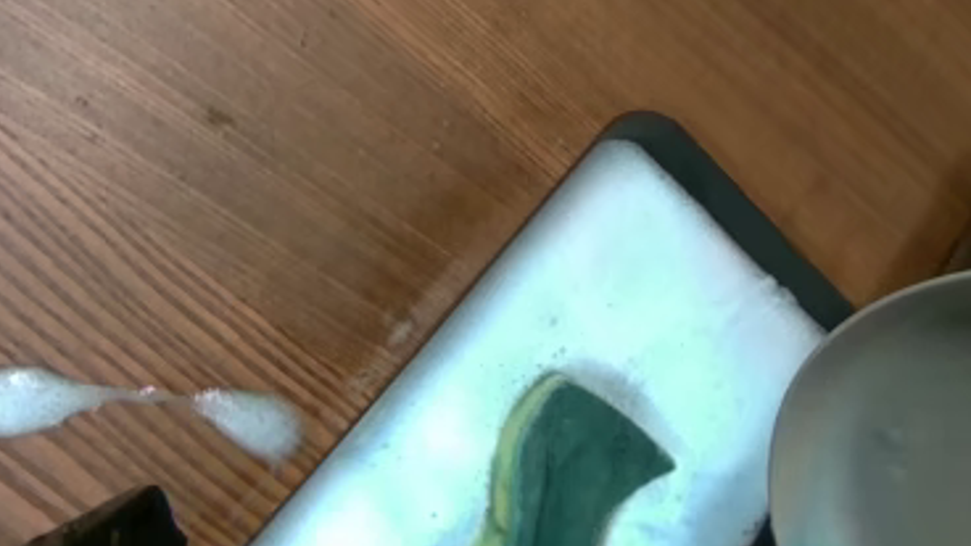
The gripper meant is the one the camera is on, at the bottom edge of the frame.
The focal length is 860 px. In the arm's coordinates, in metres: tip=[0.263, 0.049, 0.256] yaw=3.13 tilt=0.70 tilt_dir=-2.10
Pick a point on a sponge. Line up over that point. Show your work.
Sponge: pixel (552, 520)
Where the gripper would land: (352, 393)
Error right in the picture ≈ 0.083 m
Error up in the picture ≈ -0.053 m
Picture right, in the arm's axes = (cos(yaw), sin(yaw)) = (cos(3.13), sin(3.13)) = (-1.000, 0.012)
Picture up, in the arm's axes = (-sin(yaw), cos(yaw)) = (-0.012, -1.000)
Move = error right * picture right + error up * picture up = 0.083 * (-1.000, 0.012) + (-0.053) * (-0.012, -1.000) = (-0.082, 0.054) m
New position = tip + move = (0.263, 0.049) + (-0.082, 0.054) = (0.181, 0.103) m
Length of the move = sqrt((-0.082)^2 + 0.054^2) = 0.098 m
Lined up before moving (within 0.02 m)? 0.098 >= 0.02, so no
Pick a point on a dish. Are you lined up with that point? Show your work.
Dish: pixel (639, 283)
Where the gripper would land: (352, 393)
Error right in the picture ≈ 0.122 m
Error up in the picture ≈ 0.048 m
Picture right, in the arm's axes = (cos(yaw), sin(yaw)) = (cos(3.13), sin(3.13)) = (-1.000, 0.012)
Picture up, in the arm's axes = (-sin(yaw), cos(yaw)) = (-0.012, -1.000)
Move = error right * picture right + error up * picture up = 0.122 * (-1.000, 0.012) + 0.048 * (-0.012, -1.000) = (-0.123, -0.047) m
New position = tip + move = (0.263, 0.049) + (-0.123, -0.047) = (0.140, 0.002) m
Length of the move = sqrt((-0.123)^2 + (-0.047)^2) = 0.132 m
Lined up (within 0.02 m)? 0.132 >= 0.02, so no
